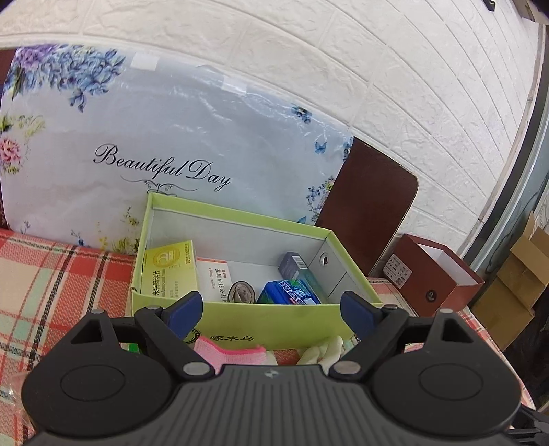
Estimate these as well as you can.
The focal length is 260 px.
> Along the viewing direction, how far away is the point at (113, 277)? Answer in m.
The depth is 0.264 metres.
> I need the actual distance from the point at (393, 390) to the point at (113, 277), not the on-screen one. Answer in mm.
Somewhere around 310 millimetres.
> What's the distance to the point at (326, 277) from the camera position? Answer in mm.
I'd estimate 389 millimetres.
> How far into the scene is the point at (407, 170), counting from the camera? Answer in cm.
The point at (407, 170) sits about 41.3 centimetres away.
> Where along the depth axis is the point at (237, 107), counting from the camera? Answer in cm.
Approximately 26.5 centimetres.
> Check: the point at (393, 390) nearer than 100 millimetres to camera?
Yes
